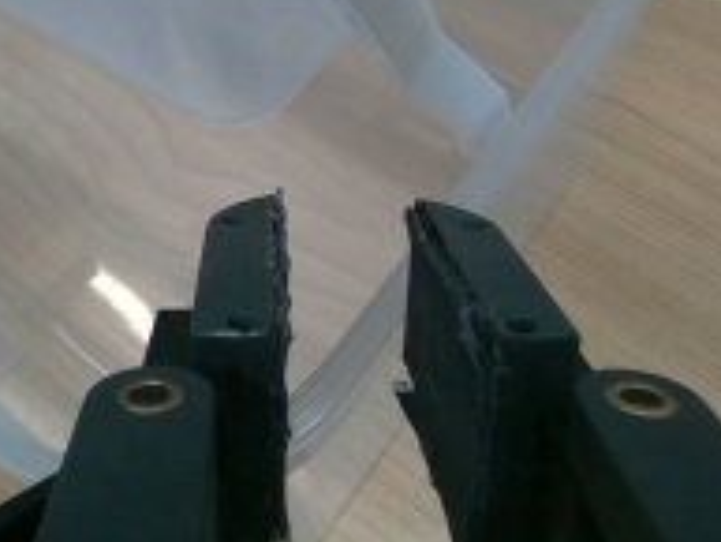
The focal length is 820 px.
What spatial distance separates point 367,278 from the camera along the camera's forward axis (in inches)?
9.09

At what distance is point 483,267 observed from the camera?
0.090 m

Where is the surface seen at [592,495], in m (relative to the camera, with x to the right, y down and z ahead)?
(0.018, 0.018, 0.069)

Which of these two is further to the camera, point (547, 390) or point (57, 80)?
point (57, 80)

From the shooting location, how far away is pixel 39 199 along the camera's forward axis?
9.56 inches

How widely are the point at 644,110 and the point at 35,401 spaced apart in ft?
0.662

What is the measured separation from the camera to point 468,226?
0.102 meters

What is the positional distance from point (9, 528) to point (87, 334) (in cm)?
16.4

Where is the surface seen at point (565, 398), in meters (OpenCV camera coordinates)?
(0.018, 0.011, 0.077)

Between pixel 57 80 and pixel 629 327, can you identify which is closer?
pixel 629 327

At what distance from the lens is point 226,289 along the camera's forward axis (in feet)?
0.276

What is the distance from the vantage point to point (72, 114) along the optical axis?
26.0cm

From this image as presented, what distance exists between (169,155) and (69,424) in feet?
0.296

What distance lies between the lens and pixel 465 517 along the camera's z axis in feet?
0.275

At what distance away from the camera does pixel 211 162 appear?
0.251m

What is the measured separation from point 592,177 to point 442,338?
0.172 meters

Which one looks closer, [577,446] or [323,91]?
[577,446]
